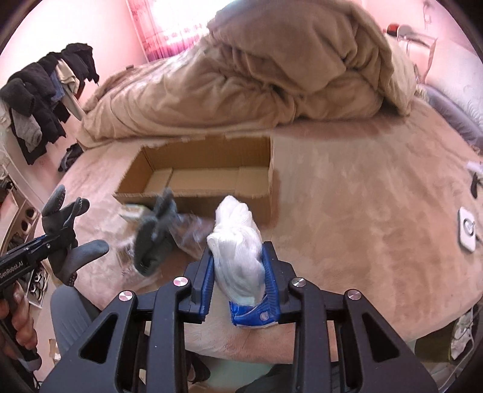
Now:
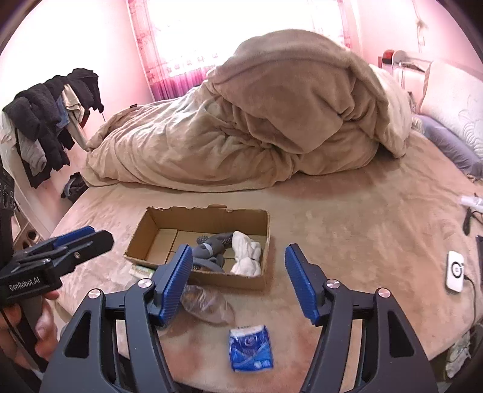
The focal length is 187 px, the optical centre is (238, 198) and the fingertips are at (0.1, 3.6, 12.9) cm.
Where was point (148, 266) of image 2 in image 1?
[141, 202]
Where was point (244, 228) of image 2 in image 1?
[244, 160]
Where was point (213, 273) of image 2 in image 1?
[210, 196]
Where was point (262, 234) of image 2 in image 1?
[265, 165]
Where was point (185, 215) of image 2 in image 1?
[181, 150]
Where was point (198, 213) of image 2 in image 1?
[195, 147]
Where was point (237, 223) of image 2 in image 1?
[237, 155]
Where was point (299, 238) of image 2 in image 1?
[305, 172]
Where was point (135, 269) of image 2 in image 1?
[125, 208]
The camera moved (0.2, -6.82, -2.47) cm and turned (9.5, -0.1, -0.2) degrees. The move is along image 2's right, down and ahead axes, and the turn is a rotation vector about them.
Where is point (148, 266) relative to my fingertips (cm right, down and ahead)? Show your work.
Match in image 1: (141, 202)
Lens distortion: too large to triangulate
Depth ~ 28.0 cm
Right of the camera ~ -15.5 cm
Down from the camera ~ 11.8 cm
Offset = (right, down, depth) - fingertips = (-15.5, 11.8, 28.0) - (0.1, 3.6, 12.9) = (-15.6, 8.2, 15.1) cm
If I closed now, would that point be between the fingertips? no
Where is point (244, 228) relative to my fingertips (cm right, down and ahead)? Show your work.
Match in image 1: (244, 160)
Lens distortion: small
With the camera's turn undone = (244, 160) rotated by (-9.5, 0.1, 0.2) degrees = (244, 192)
Disparity in y = 192 - 228 = -36 px
Pixels from centre = 192 - 198 = -6 px
Depth = (focal length * move down - pixels from centre * move ahead) / disparity = (187 * (-6.82) - (-6) * (-2.47)) / (-36) = (-1275.34 - 14.82) / (-36) = -1290.16 / (-36) = 35.8 cm
Right of the camera = (x - centre x) * depth / focal length = (244 - 238) * 35.8 / 187 = 1.1 cm
Down from the camera = (y - centre y) * depth / focal length = (228 - 198) * 35.8 / 187 = 5.7 cm
Offset = (right, down, depth) - fingertips = (1.1, 5.7, 35.8) - (0.1, 3.6, 12.9) = (1.0, 2.1, 22.9) cm
If I closed now, would that point be between the fingertips? no
